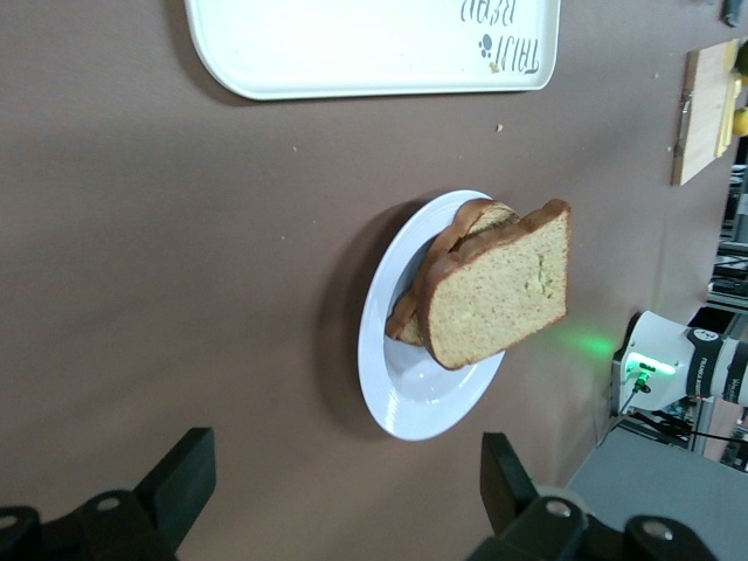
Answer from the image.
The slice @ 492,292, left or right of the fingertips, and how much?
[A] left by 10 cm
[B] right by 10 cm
[B] right by 10 cm
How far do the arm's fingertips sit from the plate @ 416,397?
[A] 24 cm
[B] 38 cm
[A] 24 cm
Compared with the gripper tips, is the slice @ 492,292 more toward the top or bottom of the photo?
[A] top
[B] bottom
[A] top
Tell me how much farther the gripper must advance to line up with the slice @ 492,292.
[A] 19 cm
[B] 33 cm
[A] 19 cm
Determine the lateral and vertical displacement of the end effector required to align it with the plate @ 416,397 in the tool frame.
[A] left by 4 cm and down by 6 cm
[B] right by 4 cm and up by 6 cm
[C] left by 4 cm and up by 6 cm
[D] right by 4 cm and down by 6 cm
[D] right by 4 cm and down by 6 cm
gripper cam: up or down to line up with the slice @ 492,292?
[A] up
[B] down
[A] up
